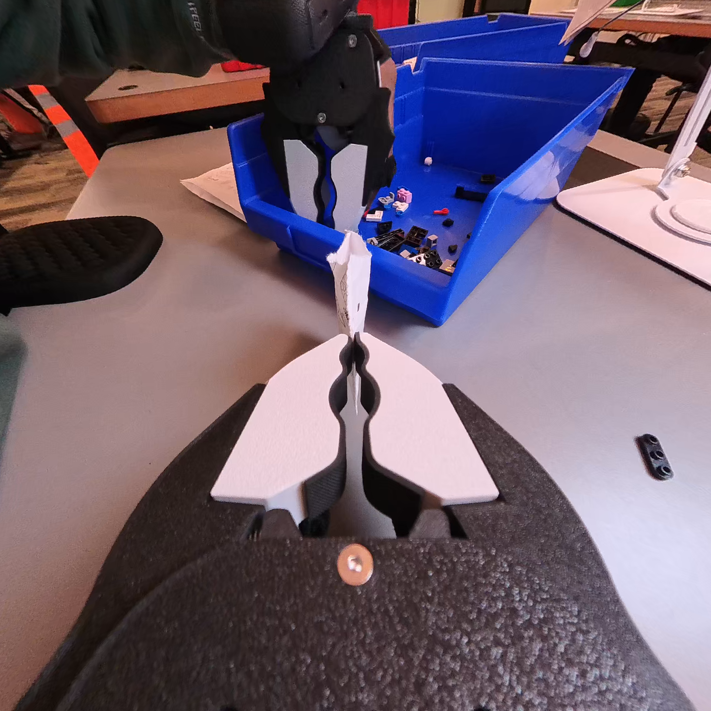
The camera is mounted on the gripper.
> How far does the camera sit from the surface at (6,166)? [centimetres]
Roughly 265.7 centimetres.
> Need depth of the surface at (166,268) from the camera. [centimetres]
Roughly 29.5 centimetres.
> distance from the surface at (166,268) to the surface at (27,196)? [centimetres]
Roughly 312.7 centimetres.
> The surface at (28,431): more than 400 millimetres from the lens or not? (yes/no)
No.
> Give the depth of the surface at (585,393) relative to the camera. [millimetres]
Roughly 184 millimetres.
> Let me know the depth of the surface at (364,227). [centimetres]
Roughly 31.4 centimetres.
